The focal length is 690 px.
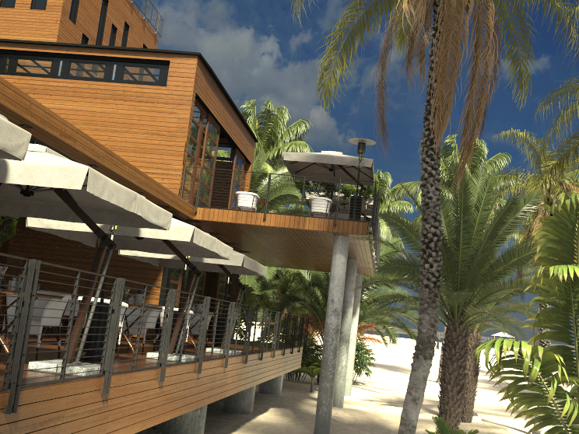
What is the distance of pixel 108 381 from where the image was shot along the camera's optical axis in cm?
697

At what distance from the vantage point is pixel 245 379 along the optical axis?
555 inches

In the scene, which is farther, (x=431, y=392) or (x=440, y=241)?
(x=431, y=392)

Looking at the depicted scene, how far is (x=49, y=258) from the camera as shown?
55.9ft

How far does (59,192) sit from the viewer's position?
7357 millimetres

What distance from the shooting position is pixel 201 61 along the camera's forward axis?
17793 mm

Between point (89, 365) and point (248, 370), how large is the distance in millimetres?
7593

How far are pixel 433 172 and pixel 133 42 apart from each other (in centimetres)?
2488

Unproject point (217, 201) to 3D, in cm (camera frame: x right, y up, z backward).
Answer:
(-254, 56, -2461)

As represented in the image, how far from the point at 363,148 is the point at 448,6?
17.5ft

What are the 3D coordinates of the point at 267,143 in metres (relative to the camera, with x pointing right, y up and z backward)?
(-1.35, 4.52, -42.74)

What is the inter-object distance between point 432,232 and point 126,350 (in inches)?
232

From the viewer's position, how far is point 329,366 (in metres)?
16.3

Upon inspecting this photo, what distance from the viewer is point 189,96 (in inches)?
679

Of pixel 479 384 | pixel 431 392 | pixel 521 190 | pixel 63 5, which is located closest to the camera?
pixel 521 190

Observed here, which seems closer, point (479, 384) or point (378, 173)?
point (479, 384)

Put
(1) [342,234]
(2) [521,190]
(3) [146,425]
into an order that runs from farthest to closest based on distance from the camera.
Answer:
(2) [521,190]
(1) [342,234]
(3) [146,425]

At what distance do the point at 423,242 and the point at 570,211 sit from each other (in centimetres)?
693

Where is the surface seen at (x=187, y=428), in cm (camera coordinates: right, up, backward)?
(-195, -404, -1321)

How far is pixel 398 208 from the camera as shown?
54248 mm

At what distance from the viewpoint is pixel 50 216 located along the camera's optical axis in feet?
28.3

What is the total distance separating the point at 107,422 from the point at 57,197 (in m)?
2.86

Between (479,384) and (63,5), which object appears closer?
(63,5)
